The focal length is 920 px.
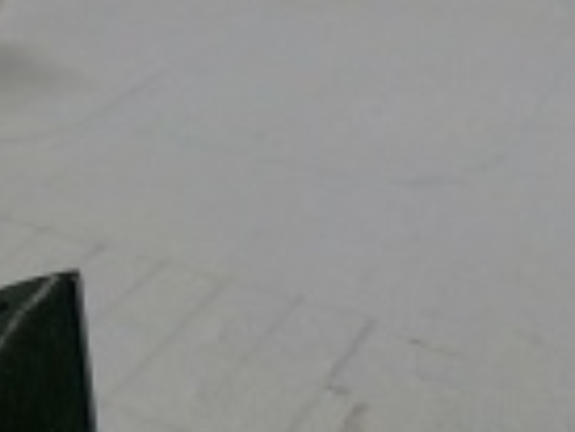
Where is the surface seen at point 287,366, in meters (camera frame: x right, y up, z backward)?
(0.000, -0.033, -0.195)

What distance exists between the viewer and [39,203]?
0.263 m

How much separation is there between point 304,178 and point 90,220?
0.202ft

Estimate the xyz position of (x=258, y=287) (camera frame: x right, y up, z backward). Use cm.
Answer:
(-0.7, -1.8, -22.1)

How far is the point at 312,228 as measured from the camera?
0.242 metres

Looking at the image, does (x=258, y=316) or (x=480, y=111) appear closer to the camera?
(x=258, y=316)

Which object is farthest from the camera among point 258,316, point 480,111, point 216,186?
point 480,111

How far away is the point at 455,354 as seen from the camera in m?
0.195

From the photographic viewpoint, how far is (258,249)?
236 mm

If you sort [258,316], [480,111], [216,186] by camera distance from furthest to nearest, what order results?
[480,111], [216,186], [258,316]

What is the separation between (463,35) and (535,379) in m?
0.203

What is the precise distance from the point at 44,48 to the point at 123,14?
43mm

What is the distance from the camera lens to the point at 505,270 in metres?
0.220

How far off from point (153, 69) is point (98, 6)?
0.277 ft

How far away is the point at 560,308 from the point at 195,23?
9.09 inches

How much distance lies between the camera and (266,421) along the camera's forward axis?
0.181 metres

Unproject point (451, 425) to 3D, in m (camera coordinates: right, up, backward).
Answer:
(0.032, -0.041, -0.176)

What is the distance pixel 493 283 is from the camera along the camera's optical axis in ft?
0.709

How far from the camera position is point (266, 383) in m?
0.191

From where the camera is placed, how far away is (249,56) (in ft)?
1.151

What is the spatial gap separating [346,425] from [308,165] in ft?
0.364
